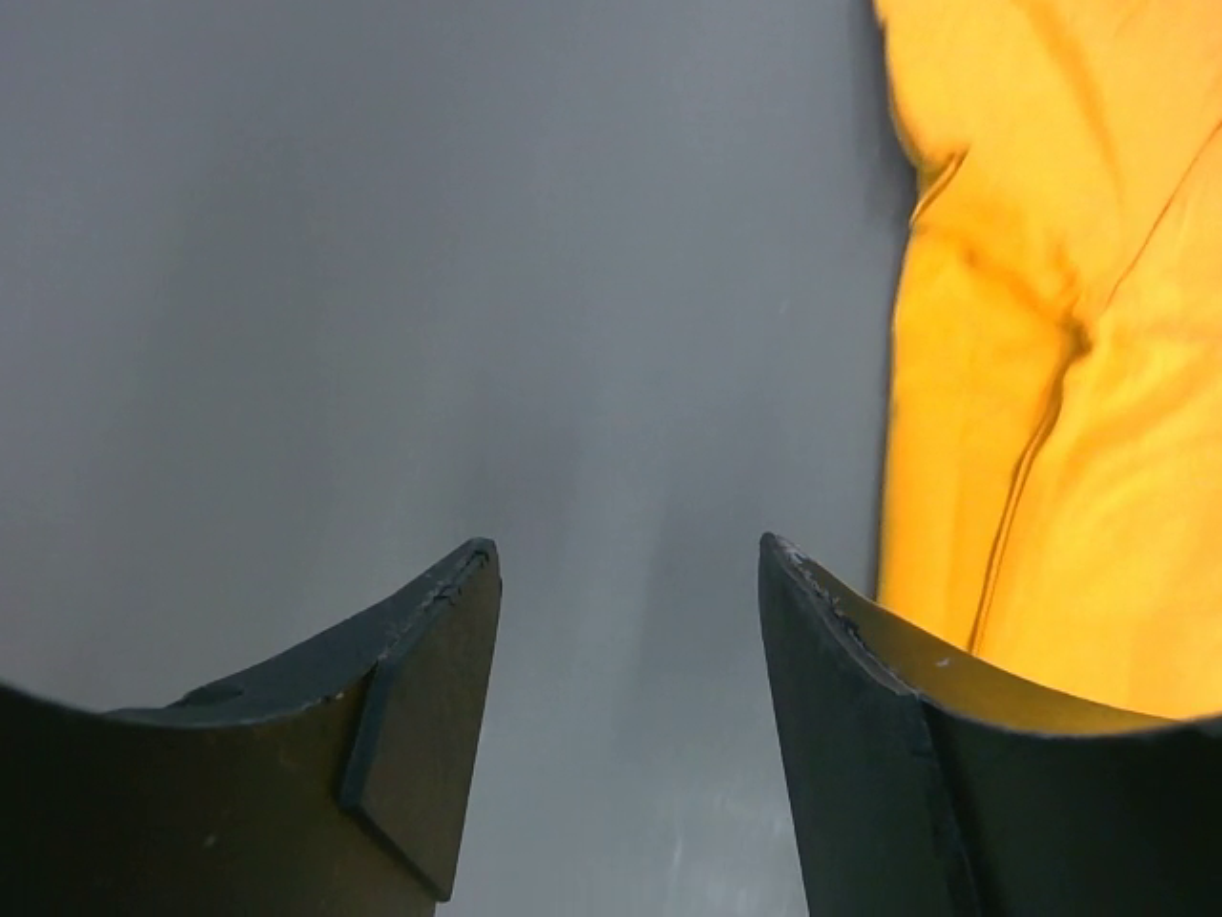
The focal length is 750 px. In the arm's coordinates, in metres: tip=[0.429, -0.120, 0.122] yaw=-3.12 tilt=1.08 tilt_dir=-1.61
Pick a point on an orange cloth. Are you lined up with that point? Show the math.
Orange cloth: pixel (1054, 501)
Where the gripper would land if it went straight down: (591, 580)
Offset right in the image ≈ 0.161 m
Offset up in the image ≈ 0.028 m
Image right, in the arm's axes = (cos(yaw), sin(yaw)) = (cos(-3.12), sin(-3.12)) = (-1.000, -0.022)
Image up, in the arm's axes = (-sin(yaw), cos(yaw)) = (0.022, -1.000)
Move = offset right · image right + offset up · image up = 0.161 · (-1.000, -0.022) + 0.028 · (0.022, -1.000) = (-0.160, -0.032) m
Target = tip + move = (0.429, -0.120) + (-0.160, -0.032) = (0.269, -0.152) m
Length of the move = √((-0.160)² + (-0.032)²) = 0.163 m
Lined up (within 0.02 m)? 0.163 ≥ 0.02, so no
